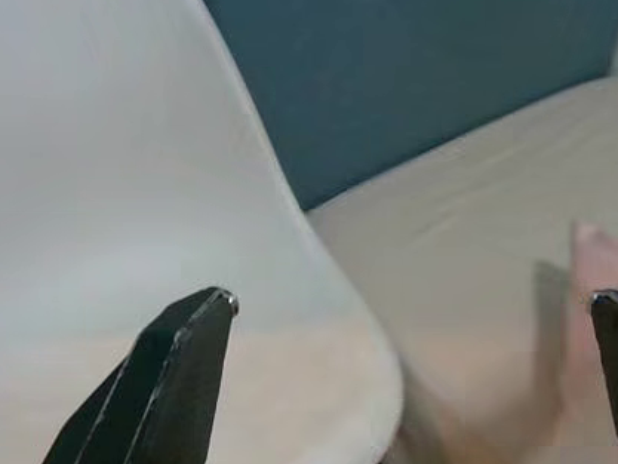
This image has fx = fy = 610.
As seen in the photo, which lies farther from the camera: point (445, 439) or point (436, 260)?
Point (436, 260)

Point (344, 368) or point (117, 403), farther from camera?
Point (344, 368)

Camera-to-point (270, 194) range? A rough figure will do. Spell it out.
Seventy-two centimetres

